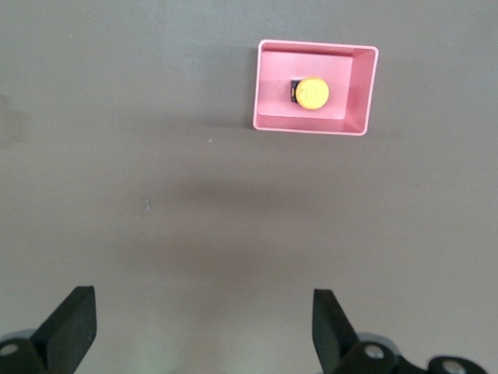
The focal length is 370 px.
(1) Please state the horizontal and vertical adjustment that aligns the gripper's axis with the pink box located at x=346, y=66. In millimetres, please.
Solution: 173 millimetres right / 153 millimetres up
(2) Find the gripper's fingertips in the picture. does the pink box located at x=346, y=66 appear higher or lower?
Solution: Higher
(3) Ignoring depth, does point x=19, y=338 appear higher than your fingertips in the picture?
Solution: No
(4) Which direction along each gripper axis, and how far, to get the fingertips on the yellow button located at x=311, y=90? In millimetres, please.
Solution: 108 millimetres right / 113 millimetres up / 291 millimetres forward
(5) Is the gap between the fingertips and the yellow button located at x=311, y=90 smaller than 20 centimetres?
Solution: No
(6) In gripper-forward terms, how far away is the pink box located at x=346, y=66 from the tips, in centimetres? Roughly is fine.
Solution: About 37 centimetres
